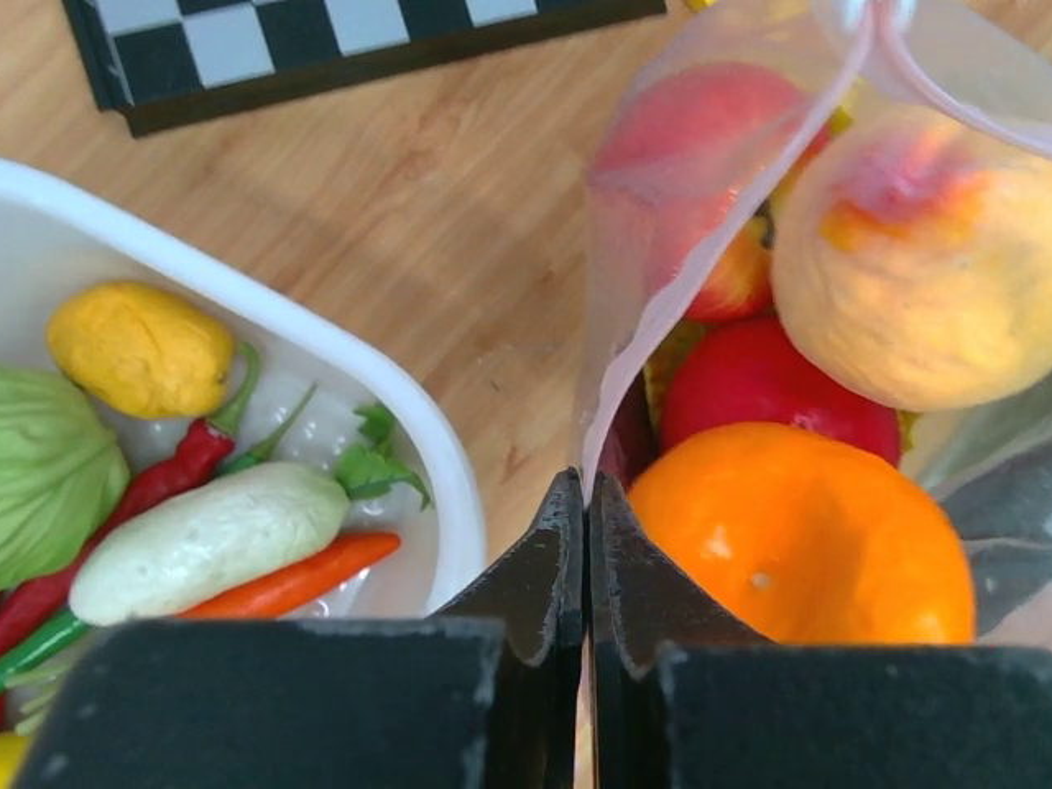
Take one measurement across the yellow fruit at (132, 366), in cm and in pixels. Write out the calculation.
Actual span ~ 6.3 cm
Edge pixels: (116, 412), (161, 290)
Apparent span = sqrt((161 - 116)**2 + (412 - 290)**2) = 130 px
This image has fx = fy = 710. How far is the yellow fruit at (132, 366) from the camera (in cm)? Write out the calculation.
Depth = focal length * actual span / apparent span = 710 * 6.3 / 130 = 34.4 cm
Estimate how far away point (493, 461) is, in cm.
41.7
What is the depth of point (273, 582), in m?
0.37
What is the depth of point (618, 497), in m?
0.12
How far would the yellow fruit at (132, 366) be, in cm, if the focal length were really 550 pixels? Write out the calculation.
Depth = focal length * actual span / apparent span = 550 * 6.3 / 130 = 26.7 cm
